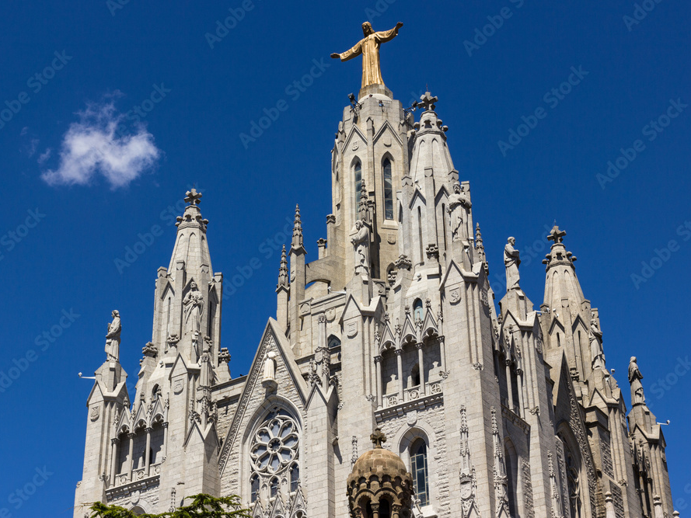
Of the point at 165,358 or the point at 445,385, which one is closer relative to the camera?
the point at 445,385

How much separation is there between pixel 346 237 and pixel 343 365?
11074mm

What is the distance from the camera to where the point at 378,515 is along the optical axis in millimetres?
28856

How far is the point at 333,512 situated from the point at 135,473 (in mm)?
9542

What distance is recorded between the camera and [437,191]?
46.0m

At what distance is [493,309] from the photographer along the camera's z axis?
4195cm

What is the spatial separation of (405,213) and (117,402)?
532 inches

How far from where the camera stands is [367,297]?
43.1 m

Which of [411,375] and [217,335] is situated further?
[217,335]

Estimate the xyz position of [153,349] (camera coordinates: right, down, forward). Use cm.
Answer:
(-773, 366, 4881)

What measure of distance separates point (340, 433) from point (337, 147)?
17.9 m

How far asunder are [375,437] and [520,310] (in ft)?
51.2

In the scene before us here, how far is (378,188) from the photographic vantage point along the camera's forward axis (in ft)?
173

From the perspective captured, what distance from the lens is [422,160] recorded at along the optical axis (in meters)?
47.1

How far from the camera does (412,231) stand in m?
45.5

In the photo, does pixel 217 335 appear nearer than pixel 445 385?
No

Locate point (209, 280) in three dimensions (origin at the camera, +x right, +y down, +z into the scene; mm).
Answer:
(-5660, 906, 50461)

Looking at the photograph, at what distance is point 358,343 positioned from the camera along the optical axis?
137ft

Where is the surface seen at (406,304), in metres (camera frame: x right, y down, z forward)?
(2.16, 1.59, 42.81)

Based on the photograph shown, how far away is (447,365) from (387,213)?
1358 centimetres

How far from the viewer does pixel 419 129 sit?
159ft
